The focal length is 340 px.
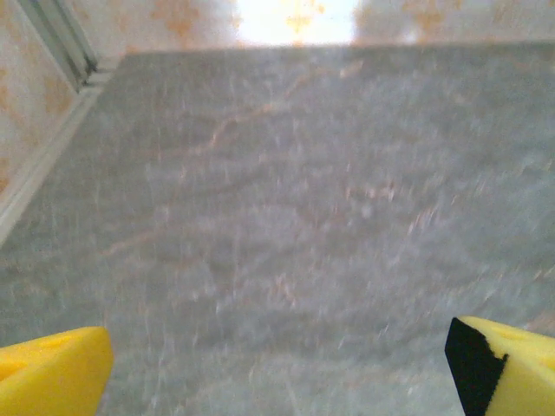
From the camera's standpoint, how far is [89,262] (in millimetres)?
248

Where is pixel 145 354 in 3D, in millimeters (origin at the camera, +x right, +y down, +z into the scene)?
(-77, 88, 205)

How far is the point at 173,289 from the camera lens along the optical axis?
0.228m

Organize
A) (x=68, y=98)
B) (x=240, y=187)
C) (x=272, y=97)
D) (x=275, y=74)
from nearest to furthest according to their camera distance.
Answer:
1. (x=240, y=187)
2. (x=272, y=97)
3. (x=275, y=74)
4. (x=68, y=98)

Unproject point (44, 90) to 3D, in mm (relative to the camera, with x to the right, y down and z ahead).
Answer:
(-279, -144, 412)

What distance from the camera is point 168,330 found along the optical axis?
21.2 cm

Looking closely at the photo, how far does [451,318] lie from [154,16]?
17.07 inches

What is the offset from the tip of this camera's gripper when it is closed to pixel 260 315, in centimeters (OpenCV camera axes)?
(-0.9, 3.2, 11.9)

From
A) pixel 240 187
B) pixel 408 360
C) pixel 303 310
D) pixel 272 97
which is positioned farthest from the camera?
pixel 272 97

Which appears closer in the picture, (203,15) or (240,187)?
(240,187)

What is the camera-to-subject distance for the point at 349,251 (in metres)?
0.234

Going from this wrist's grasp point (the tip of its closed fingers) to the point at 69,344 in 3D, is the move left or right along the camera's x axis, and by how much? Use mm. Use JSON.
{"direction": "left", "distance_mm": 49}

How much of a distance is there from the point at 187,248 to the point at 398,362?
155mm

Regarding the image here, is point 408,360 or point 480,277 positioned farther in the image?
point 480,277

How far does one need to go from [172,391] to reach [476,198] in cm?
24.3

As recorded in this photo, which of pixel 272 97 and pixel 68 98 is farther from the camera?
pixel 68 98

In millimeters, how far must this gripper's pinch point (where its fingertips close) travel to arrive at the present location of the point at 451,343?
47

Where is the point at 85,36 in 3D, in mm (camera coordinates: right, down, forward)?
(-240, -220, 432)

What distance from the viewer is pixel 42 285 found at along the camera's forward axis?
0.785ft

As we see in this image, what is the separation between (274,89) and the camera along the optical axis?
1.157 ft

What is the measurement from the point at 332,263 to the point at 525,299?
117mm

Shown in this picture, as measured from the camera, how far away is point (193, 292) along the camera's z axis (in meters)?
0.226

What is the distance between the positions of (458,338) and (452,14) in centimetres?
39.2

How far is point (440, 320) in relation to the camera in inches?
7.93

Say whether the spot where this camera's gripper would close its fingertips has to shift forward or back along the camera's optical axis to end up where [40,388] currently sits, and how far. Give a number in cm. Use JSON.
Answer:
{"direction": "back", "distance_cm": 2.5}

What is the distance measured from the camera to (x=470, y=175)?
10.40 inches

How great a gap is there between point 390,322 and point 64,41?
478 millimetres
